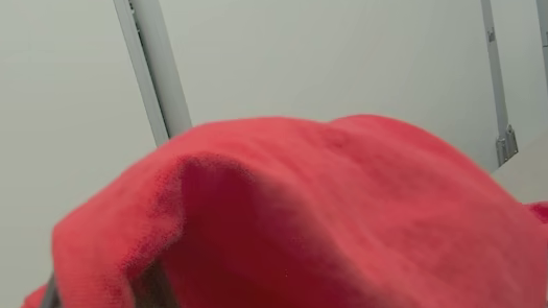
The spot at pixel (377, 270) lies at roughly 4.0 inches from the camera.
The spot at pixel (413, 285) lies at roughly 4.3 inches from the camera.
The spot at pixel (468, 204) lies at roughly 5.5 inches from the camera.
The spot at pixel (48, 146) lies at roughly 24.4 inches from the camera.
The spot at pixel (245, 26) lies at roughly 35.3 inches from the camera.
